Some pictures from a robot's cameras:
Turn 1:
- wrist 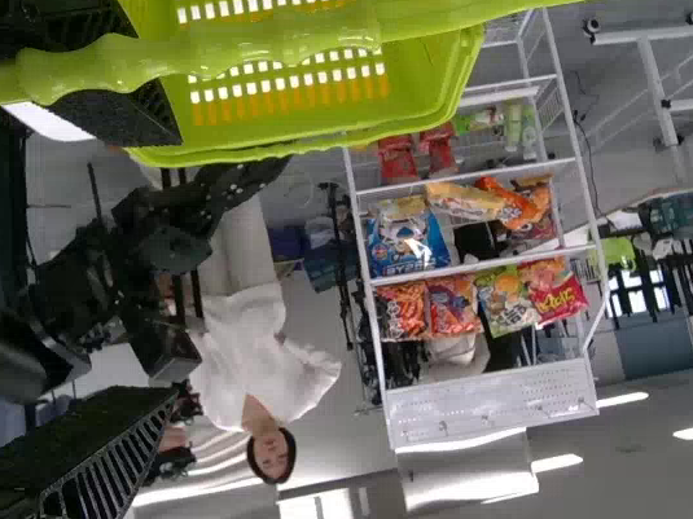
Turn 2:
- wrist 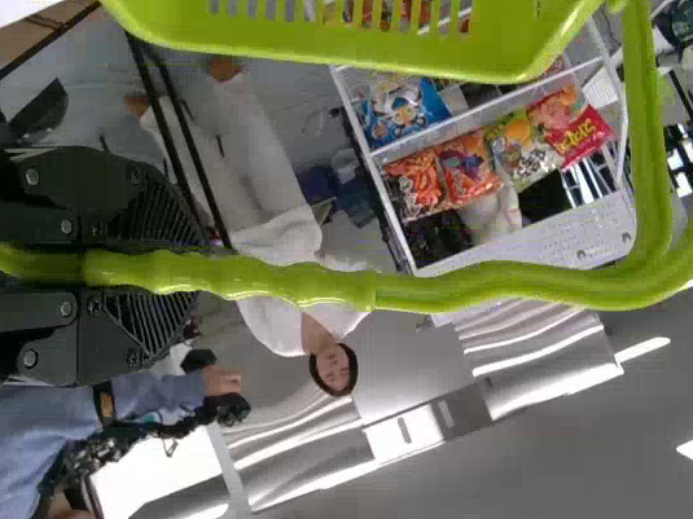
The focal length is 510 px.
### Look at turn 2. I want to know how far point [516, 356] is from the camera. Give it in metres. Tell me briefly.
The camera sees point [516, 356] at a depth of 3.62 m.

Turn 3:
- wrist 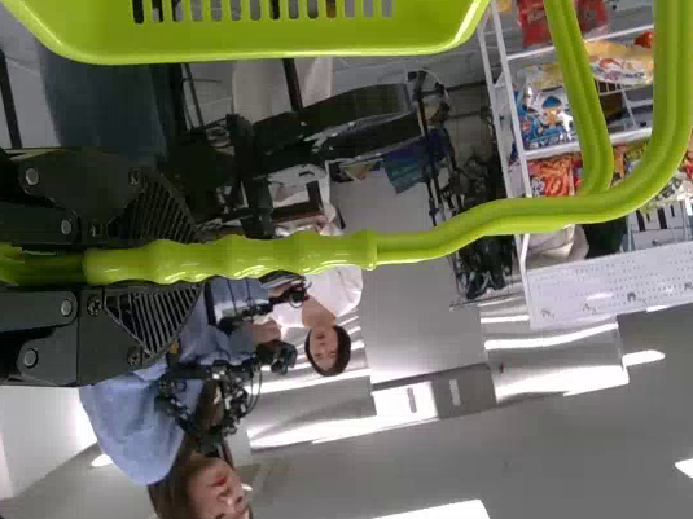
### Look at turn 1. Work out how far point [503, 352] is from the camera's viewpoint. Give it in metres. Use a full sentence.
Seen from the camera, point [503, 352] lies at a depth of 3.25 m.

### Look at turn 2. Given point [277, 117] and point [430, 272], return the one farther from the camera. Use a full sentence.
Between point [277, 117] and point [430, 272], the one lying at greater depth is point [277, 117].

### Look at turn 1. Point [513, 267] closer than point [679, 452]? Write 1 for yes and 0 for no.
1

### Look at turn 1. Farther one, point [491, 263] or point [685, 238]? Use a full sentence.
Looking at point [491, 263] and point [685, 238], the one further back is point [685, 238].

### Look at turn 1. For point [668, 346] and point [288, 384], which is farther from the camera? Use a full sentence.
Between point [668, 346] and point [288, 384], the object deeper in the scene is point [668, 346].

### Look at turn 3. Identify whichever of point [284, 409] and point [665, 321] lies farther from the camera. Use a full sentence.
Of the two, point [284, 409] and point [665, 321], the farther is point [665, 321].

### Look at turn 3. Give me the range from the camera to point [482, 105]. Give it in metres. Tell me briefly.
Measured from the camera, point [482, 105] is 3.77 m away.

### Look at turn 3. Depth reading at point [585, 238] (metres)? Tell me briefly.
Point [585, 238] appears at a camera distance of 3.20 m.

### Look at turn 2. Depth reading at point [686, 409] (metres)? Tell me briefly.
From the lens, point [686, 409] is about 3.32 m away.

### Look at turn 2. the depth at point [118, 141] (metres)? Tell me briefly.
Measured from the camera, point [118, 141] is 2.74 m away.

